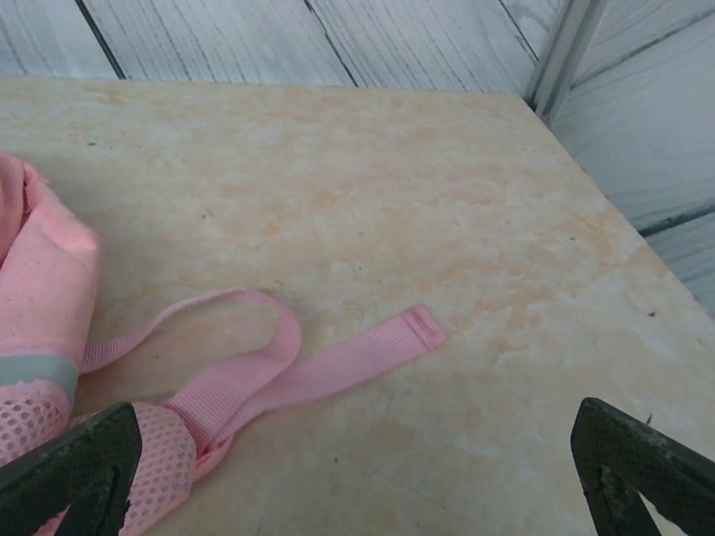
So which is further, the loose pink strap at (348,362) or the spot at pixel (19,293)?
The loose pink strap at (348,362) is farther.
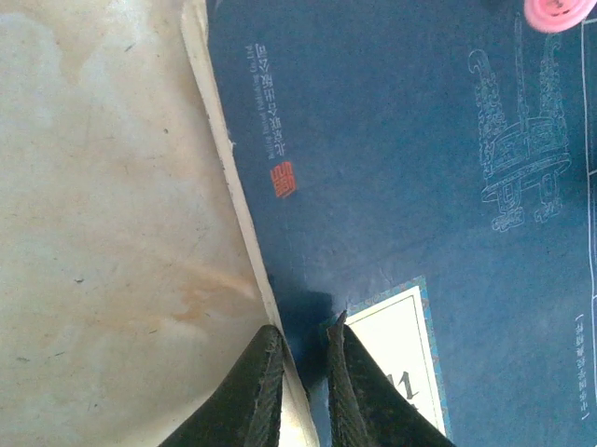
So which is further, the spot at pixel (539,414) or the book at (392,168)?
The spot at pixel (539,414) is farther.
